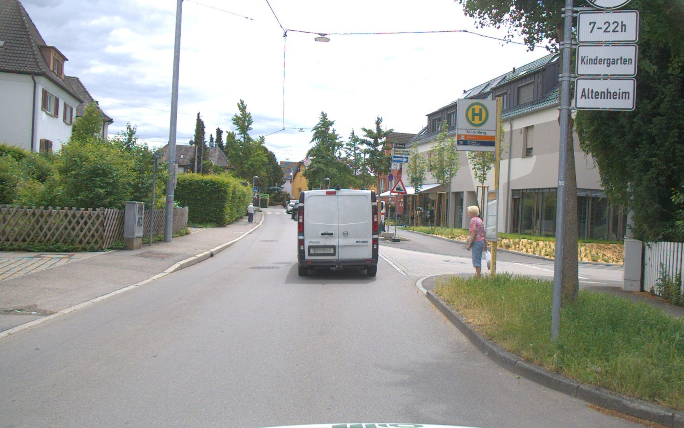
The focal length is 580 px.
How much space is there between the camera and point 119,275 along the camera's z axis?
1260 centimetres

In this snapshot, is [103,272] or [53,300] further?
[103,272]

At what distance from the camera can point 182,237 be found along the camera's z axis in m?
23.7

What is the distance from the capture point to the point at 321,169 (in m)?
67.3

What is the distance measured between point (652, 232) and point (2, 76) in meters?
35.0

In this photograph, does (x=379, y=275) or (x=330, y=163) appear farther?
(x=330, y=163)

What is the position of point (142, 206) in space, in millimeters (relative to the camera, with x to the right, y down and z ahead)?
(-5991, -121, 16773)

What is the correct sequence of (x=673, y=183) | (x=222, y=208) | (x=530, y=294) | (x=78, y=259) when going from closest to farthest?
(x=530, y=294) → (x=673, y=183) → (x=78, y=259) → (x=222, y=208)

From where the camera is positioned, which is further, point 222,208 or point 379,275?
point 222,208

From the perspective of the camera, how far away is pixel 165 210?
20.9 m

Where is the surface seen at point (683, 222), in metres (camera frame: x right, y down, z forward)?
(5.67, 0.18, 9.71)

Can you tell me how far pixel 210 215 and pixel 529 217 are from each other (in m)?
22.1

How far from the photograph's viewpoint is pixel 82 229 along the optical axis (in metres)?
15.3

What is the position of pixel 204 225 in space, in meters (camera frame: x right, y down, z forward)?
(-7.90, 0.80, 31.81)

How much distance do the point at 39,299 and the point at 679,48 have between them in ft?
32.7

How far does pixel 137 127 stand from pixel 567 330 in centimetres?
1632

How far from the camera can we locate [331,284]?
12054mm

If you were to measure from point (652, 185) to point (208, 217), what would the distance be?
25.2 meters

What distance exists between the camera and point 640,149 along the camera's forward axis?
12.3m

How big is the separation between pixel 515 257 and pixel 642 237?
457 inches

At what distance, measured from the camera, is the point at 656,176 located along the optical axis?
11727mm

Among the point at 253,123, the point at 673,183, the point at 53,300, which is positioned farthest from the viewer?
the point at 253,123

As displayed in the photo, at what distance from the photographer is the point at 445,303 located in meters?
8.90
